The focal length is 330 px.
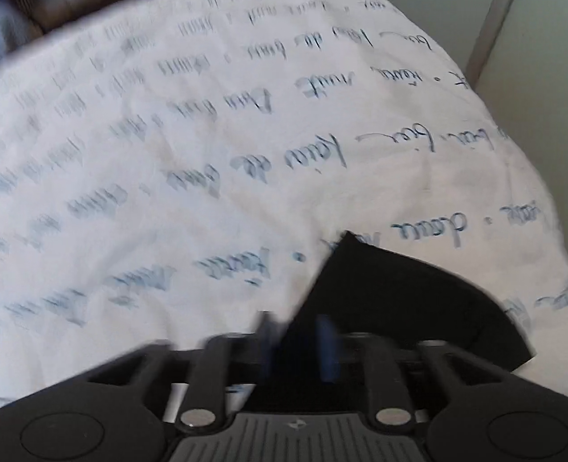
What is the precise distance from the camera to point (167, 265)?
16.6cm

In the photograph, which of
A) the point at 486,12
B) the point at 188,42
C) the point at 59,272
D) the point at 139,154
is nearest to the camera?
the point at 59,272

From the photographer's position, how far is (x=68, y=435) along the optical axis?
0.144 feet

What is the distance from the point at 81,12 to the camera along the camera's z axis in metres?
1.19

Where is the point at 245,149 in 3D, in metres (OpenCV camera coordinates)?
(-0.023, -0.048, 0.192)

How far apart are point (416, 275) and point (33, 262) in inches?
9.09

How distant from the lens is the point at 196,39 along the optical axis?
0.25m

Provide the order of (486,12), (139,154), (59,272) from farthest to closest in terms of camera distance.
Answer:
(486,12)
(139,154)
(59,272)

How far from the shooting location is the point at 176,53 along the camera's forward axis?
24.2cm

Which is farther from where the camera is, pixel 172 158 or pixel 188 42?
pixel 188 42

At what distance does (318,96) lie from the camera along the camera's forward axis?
0.672ft

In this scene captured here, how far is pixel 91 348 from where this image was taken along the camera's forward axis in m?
0.15

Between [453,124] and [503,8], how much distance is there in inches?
18.74

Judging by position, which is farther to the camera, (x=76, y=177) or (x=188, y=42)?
(x=188, y=42)

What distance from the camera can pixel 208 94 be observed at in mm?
215

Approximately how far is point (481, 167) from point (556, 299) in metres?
0.09

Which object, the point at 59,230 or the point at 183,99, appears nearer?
the point at 59,230

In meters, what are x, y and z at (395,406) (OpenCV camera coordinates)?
(0.021, 0.034, 0.056)

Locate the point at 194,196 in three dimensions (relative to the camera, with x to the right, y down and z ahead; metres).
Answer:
(-0.050, -0.019, 0.182)

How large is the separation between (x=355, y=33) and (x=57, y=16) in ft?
5.76

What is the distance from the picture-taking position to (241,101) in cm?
20.9

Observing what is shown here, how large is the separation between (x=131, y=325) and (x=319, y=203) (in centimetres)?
11.7

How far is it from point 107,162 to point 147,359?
0.555 feet
